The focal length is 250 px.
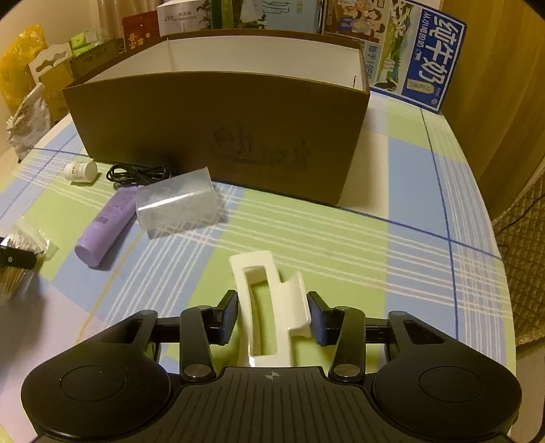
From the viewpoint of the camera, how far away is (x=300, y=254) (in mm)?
210

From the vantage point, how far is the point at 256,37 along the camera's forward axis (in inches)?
12.26

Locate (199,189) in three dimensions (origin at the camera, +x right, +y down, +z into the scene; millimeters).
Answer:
(-62, -40, 211)

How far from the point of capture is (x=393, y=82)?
1.329ft

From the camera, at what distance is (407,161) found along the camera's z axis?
29.6cm

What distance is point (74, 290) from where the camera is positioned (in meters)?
0.174

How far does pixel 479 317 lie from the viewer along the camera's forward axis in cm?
17.0

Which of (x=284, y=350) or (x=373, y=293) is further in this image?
(x=373, y=293)

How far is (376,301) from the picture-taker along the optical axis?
18.5cm

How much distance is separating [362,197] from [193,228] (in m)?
0.169

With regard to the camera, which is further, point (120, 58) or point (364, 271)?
point (120, 58)

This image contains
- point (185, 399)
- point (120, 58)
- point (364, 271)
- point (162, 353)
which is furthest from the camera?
point (120, 58)

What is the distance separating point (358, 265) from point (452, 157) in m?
0.283

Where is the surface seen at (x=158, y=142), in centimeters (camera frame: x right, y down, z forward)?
(-11.6, -9.5, 23.1)

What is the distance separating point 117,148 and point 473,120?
0.766 m

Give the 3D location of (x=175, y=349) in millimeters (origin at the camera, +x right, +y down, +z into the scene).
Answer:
(-67, 78, 153)

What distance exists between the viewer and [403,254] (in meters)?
0.212

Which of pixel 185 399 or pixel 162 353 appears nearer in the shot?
pixel 185 399

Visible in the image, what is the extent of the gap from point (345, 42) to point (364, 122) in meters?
0.131

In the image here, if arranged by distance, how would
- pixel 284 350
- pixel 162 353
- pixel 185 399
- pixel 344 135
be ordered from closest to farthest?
pixel 185 399 → pixel 284 350 → pixel 162 353 → pixel 344 135

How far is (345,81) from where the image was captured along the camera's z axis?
33.8 cm

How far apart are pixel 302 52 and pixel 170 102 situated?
25.1cm

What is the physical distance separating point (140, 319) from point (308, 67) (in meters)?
0.405
